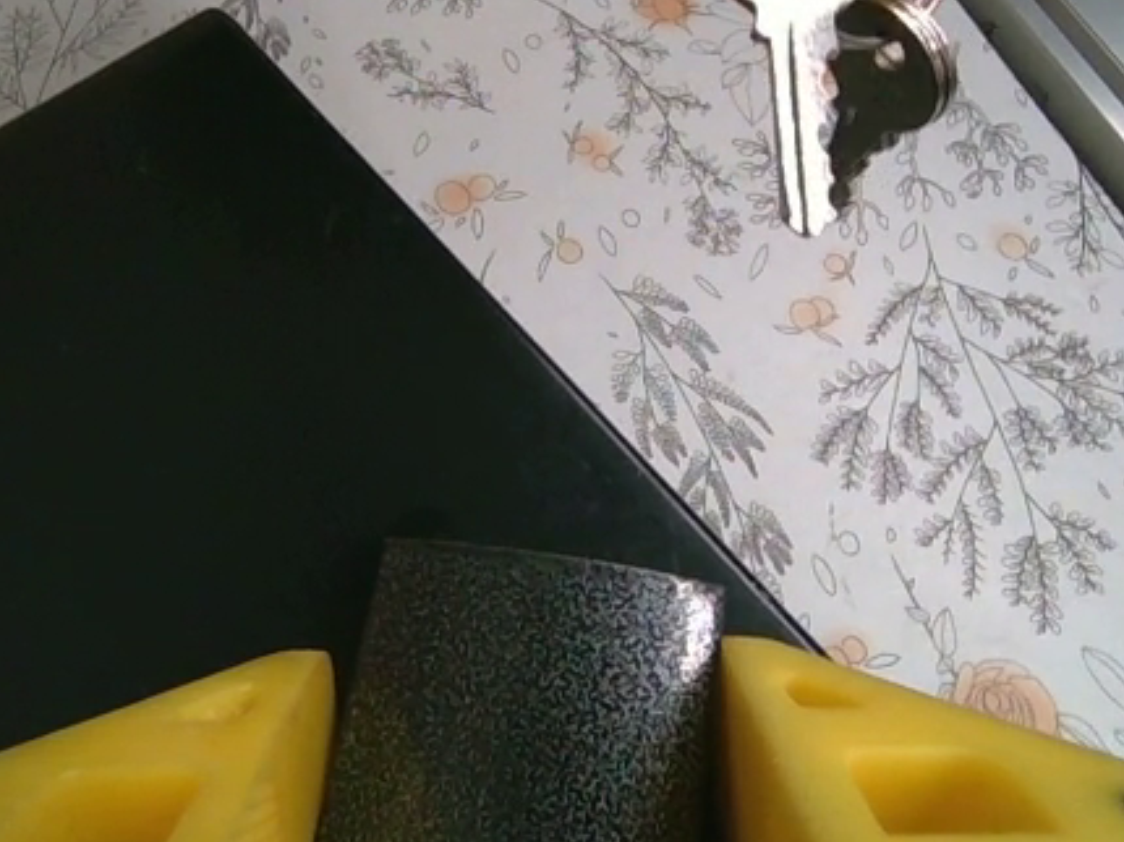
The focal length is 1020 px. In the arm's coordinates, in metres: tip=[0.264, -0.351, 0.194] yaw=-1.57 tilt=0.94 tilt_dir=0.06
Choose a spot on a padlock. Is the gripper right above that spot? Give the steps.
Padlock: at (518, 767)
Spot straight below the gripper: (519, 696)
Error right in the image ≈ 0.001 m
Error up in the image ≈ -0.007 m
Image right, in the arm's axes = (cos(yaw), sin(yaw)) = (cos(-1.57), sin(-1.57)) = (0.001, -1.000)
Image up, in the arm's axes = (-sin(yaw), cos(yaw)) = (1.000, 0.001)
Move = error right × image right + error up × image up = 0.001 × (0.001, -1.000) + (-0.007) × (1.000, 0.001) = (-0.007, -0.001) m
New position = tip + move = (0.264, -0.351) + (-0.007, -0.001) = (0.257, -0.352) m
Distance to move = √((-0.007)² + (-0.001)²) = 0.007 m
Lined up (within 0.02 m)? 0.007 < 0.02, so yes
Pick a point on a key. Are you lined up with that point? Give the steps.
Key: at (795, 113)
Spot straight below the gripper: (519, 696)
Error right in the image ≈ 0.029 m
Error up in the image ≈ 0.048 m
Image right, in the arm's axes = (cos(yaw), sin(yaw)) = (cos(-1.57), sin(-1.57)) = (0.001, -1.000)
Image up, in the arm's axes = (-sin(yaw), cos(yaw)) = (1.000, 0.001)
Move = error right × image right + error up × image up = 0.029 × (0.001, -1.000) + 0.048 × (1.000, 0.001) = (0.048, -0.029) m
New position = tip + move = (0.264, -0.351) + (0.048, -0.029) = (0.312, -0.380) m
Distance to move = √(0.048² + (-0.029)²) = 0.056 m
Lined up (within 0.02 m)? 0.056 ≥ 0.02, so no
